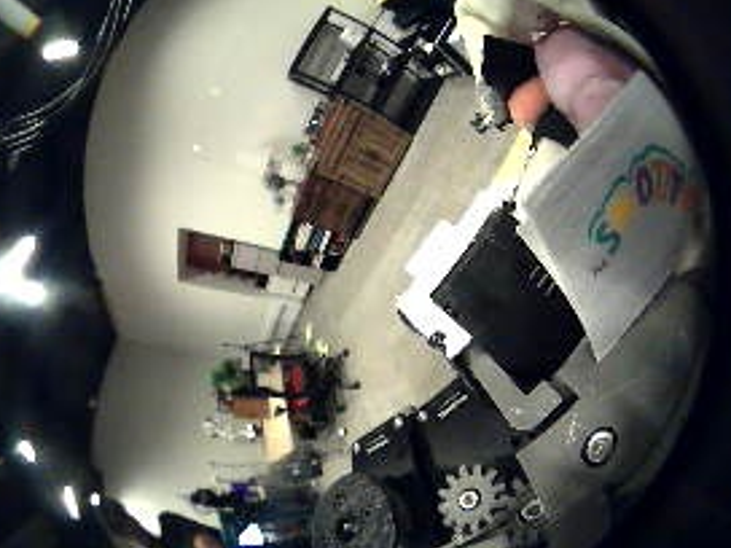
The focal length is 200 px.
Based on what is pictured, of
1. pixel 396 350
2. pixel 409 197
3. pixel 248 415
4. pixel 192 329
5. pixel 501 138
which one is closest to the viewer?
pixel 501 138

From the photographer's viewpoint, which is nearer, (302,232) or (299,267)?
(302,232)

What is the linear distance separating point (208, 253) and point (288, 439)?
2.66 metres

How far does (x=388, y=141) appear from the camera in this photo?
1.83 m

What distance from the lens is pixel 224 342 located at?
3289mm

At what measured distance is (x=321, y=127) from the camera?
1.64m

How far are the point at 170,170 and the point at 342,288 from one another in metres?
2.55

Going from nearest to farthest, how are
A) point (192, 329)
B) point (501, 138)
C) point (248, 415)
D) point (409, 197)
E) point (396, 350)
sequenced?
1. point (501, 138)
2. point (396, 350)
3. point (409, 197)
4. point (248, 415)
5. point (192, 329)

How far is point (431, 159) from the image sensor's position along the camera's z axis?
162.9 centimetres

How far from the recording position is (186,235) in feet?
7.05

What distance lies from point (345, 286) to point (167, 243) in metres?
2.48

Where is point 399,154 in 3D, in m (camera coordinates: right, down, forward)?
(0.379, -1.255, 1.944)

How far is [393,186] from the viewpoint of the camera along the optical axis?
80.44 inches

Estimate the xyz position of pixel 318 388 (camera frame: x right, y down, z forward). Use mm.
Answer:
(-546, 1410, 2258)

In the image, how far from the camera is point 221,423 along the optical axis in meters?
2.20

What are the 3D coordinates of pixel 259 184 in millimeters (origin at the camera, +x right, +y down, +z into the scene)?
(-1177, -1017, 1965)

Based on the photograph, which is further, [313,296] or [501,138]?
[313,296]

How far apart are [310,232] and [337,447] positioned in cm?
255.2

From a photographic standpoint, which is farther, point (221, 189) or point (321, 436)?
point (321, 436)

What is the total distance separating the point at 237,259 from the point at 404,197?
2.19m

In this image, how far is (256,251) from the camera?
2405 millimetres

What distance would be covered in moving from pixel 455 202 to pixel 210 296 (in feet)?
11.20

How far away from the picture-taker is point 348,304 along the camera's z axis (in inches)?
91.90
